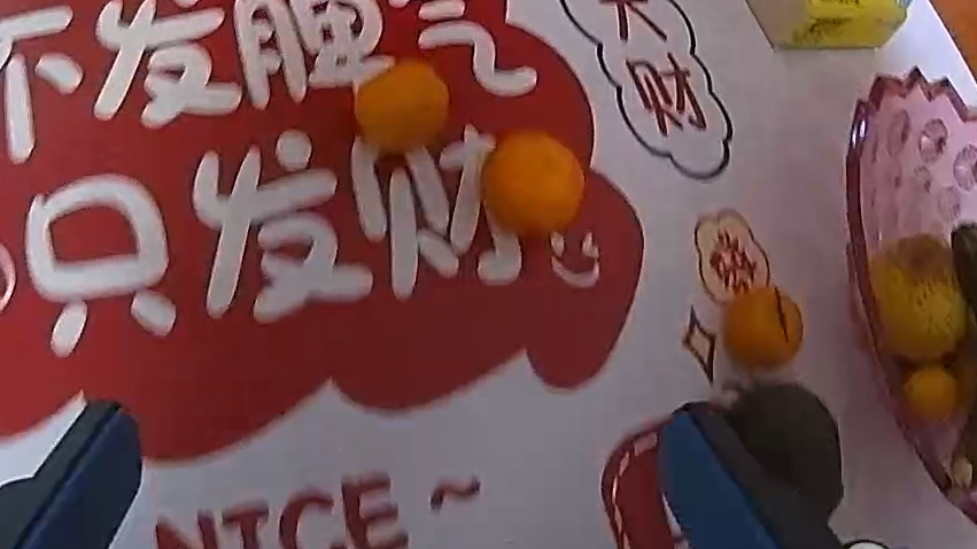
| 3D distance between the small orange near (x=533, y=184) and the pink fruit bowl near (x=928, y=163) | 302 mm |
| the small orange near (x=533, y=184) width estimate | 44 mm |
